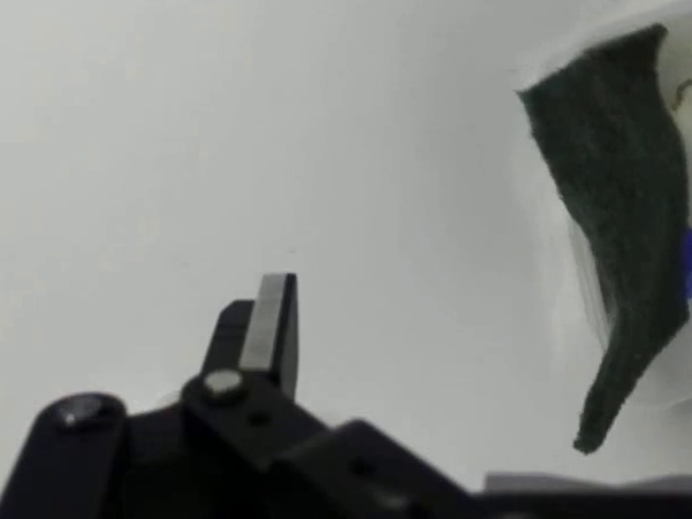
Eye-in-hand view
Q1. How much distance separates the camera from the sheet at x=622, y=149, in mm? Roughly is fine.
A1. 321 mm.

Q2. Which has the lower depth value, the spot at x=365, y=458 or the spot at x=577, y=419?
A2. The spot at x=365, y=458.

Q3. how far apart the sheet at x=622, y=149 and the spot at x=305, y=481
Use mm. Roughly is fine.
A3. 262 mm.

Q4. From the spot at x=365, y=458, how far is the spot at x=47, y=115, in mm? Roughly is fine.
A4. 271 mm.

Q5. distance camera the spot at x=557, y=104
Use mm. Roughly is fine.
A5. 323 mm.

Q6. Could you work out the distance between the spot at x=577, y=419 and the spot at x=557, y=104, in mm? Roughly is fine.
A6. 188 mm.

